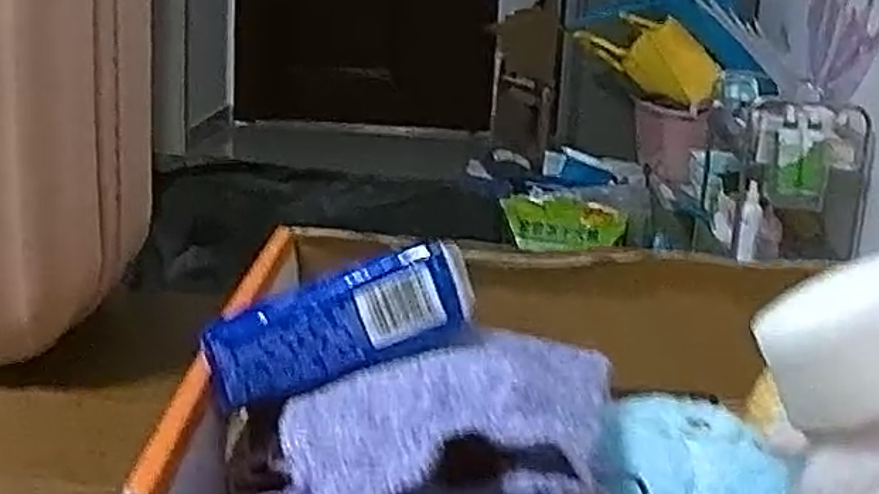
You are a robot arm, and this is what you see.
Prompt: Is the right half of the image free of the blue fuzzy ball?
Response: no

Prompt: Pushed sideways the short way to the frame's border, which border does the blue fuzzy ball hit, right or left?
Response: right

Prompt: Scrolling through this picture from its upper end, which of the blue pack or the blue fuzzy ball do you come across first?
Response: the blue pack

